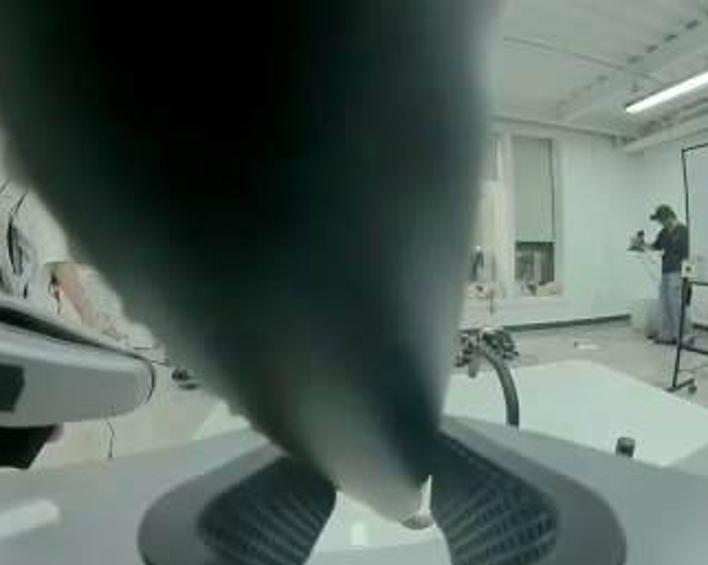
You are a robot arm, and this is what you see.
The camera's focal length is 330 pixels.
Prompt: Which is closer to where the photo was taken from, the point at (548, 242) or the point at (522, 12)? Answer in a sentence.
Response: The point at (522, 12) is nearer.

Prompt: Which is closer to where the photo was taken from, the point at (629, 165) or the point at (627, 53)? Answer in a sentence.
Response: The point at (627, 53) is nearer.

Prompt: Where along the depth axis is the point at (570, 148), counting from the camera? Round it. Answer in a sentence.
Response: The point at (570, 148) sits about 12 feet away.

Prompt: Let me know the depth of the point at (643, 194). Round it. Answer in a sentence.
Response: I'd say 11 feet.

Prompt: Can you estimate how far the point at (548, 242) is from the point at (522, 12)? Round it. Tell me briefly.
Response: Around 9 feet, point to point.

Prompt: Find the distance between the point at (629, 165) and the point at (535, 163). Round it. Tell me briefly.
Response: Looks like 5 feet.

